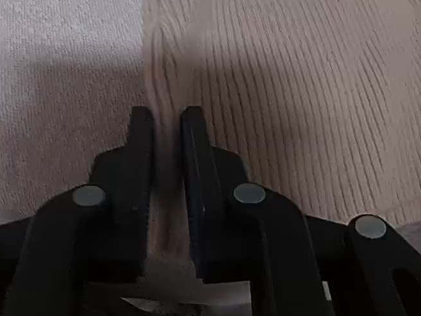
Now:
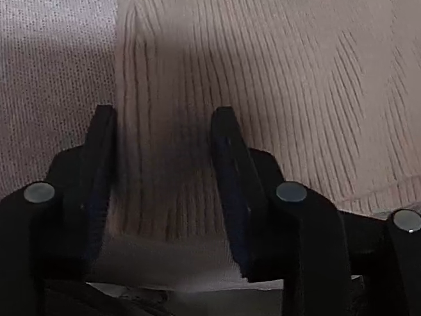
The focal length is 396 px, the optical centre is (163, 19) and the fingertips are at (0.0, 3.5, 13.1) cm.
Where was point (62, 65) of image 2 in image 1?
[91, 87]
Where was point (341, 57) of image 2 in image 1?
[365, 69]
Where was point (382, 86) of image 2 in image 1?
[406, 96]
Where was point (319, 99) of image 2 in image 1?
[343, 112]
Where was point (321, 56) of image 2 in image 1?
[345, 69]
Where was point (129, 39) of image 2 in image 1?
[157, 60]
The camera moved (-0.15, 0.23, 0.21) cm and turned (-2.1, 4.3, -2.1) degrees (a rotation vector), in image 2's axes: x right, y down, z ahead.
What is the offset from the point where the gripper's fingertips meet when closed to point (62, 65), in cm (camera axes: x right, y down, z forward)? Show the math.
Same point in image 1: (91, 87)
Lens distortion: small
With the camera's turn undone = (91, 87) rotated by (2.1, -4.3, 2.1) degrees = (58, 70)
Parallax in y = 70 - 65 = 5 px, too small to triangulate
Depth by eye ~ 13.6 cm
Right of the camera = (x - centre x) * depth / focal length = (62 - 163) * 13.6 / 396 = -3.5 cm
Down from the camera = (y - centre y) * depth / focal length = (65 - 19) * 13.6 / 396 = 1.6 cm
Offset = (right, down, depth) - fingertips = (-3.5, 1.6, 13.6) - (0.0, 3.5, 13.1) = (-3.5, -1.9, 0.5) cm
Between the fingers? maybe
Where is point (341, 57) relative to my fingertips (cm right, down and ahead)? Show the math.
Same point in image 1: (365, 69)
Lens distortion: too large to triangulate
Depth by eye ~ 15.3 cm
Right of the camera ~ 7.5 cm
Down from the camera ~ 1.6 cm
Offset = (right, down, depth) - fingertips = (7.5, 1.6, 15.3) - (0.0, 3.5, 13.1) = (7.5, -1.9, 2.2) cm
Between the fingers? no
